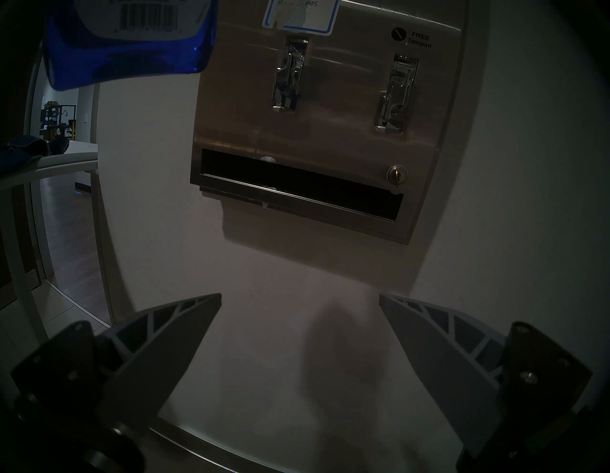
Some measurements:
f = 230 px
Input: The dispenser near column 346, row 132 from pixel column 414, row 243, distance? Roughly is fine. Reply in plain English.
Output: About 7 inches.
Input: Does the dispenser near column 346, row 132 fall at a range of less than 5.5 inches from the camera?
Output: no
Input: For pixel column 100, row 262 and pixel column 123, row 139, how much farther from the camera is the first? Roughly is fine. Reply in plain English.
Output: 5 inches more distance.
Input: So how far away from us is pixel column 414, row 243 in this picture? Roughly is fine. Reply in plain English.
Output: Looks like 13 inches.
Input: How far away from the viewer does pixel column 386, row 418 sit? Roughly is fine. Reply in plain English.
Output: 17 inches from the camera.
